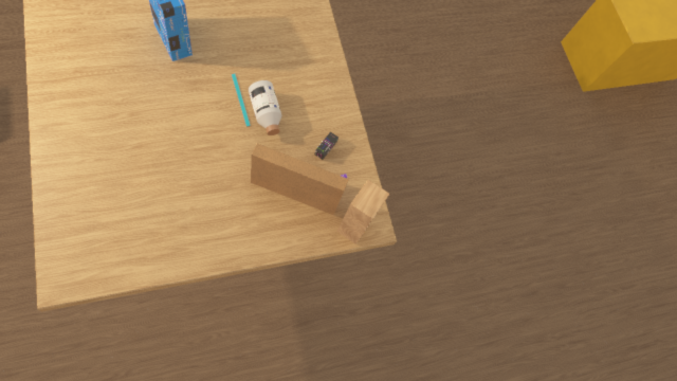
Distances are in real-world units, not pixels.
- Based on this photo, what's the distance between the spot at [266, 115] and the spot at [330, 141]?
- 16 cm.
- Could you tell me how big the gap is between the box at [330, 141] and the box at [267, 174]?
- 9 cm.
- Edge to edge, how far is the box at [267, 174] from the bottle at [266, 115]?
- 9 cm.
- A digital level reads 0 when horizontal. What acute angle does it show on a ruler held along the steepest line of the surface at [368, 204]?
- 0 degrees.
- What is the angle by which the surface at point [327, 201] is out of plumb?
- 0 degrees.
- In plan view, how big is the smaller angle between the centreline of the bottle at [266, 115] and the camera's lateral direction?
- 73 degrees.
